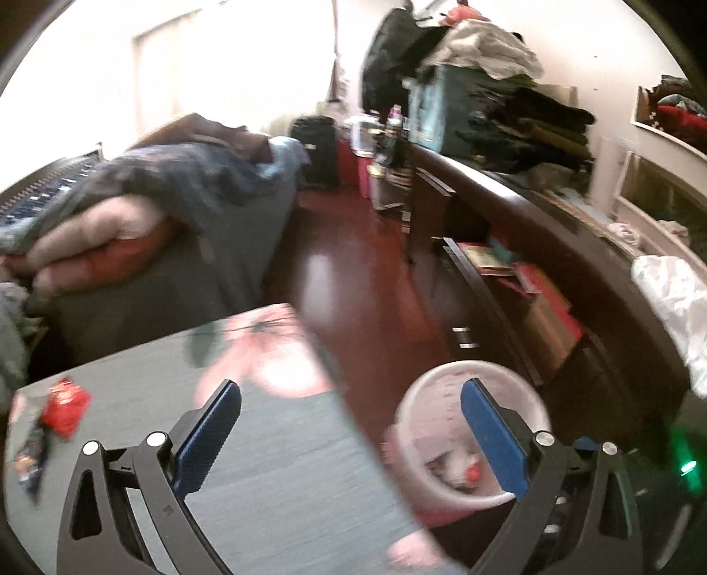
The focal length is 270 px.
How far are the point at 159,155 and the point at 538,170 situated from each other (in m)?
0.77

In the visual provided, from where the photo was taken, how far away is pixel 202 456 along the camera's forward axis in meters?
0.07

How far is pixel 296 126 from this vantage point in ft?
6.99

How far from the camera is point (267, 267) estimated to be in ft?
3.57

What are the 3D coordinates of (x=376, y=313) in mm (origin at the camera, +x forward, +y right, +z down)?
(1155, 114, 40)

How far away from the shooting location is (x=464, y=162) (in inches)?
25.89

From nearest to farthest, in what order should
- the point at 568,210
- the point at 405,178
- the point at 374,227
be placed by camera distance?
the point at 568,210
the point at 405,178
the point at 374,227

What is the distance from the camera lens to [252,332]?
315 mm

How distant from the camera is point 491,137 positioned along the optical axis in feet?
1.55

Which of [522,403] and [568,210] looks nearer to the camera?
[522,403]

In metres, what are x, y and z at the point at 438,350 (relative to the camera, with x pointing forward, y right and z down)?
(0.990, 0.339, 0.177)

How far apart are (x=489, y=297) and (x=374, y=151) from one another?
143.1 cm

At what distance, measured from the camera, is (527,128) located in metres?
0.38

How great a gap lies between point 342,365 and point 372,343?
0.501ft

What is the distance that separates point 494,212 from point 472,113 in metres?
0.31

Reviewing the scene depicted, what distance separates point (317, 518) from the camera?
0.518 feet

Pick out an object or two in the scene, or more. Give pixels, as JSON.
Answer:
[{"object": "red wrapper", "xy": [65, 405]}]

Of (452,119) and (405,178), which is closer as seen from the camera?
(452,119)
